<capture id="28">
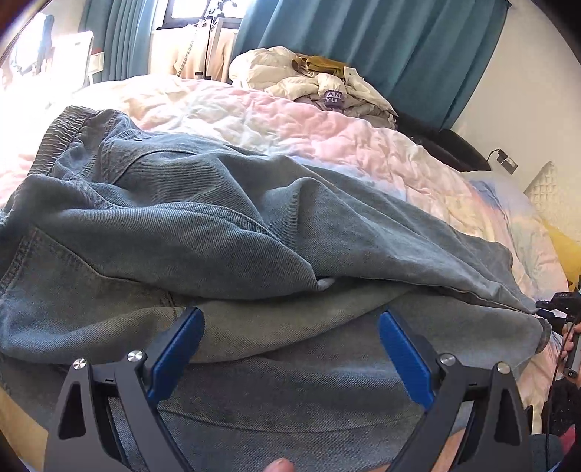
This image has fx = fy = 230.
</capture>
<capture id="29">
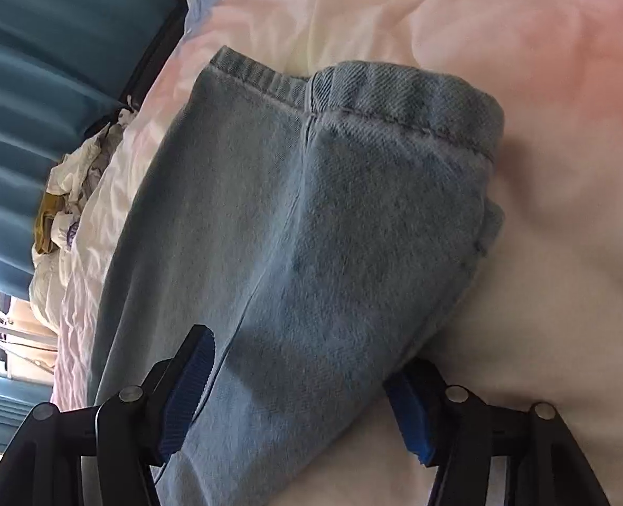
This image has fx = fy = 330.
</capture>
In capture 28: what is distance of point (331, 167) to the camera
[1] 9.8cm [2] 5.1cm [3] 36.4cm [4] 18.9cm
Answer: 3
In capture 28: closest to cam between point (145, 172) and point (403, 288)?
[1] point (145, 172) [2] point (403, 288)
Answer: 1
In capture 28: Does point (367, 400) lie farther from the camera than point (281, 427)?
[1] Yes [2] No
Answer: 1
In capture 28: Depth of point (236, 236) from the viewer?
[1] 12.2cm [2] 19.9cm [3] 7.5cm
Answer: 1
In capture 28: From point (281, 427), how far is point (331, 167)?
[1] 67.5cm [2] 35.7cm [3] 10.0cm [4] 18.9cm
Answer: 2
